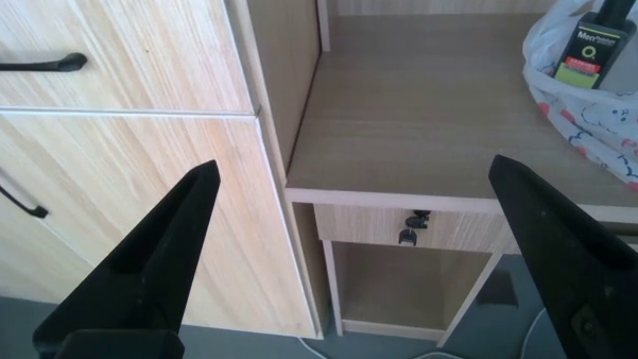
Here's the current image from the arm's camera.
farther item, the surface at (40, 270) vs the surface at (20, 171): The surface at (40, 270).
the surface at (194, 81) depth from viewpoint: 32.7 cm.
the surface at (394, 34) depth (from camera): 64.1 cm.
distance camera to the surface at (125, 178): 44.4 cm.
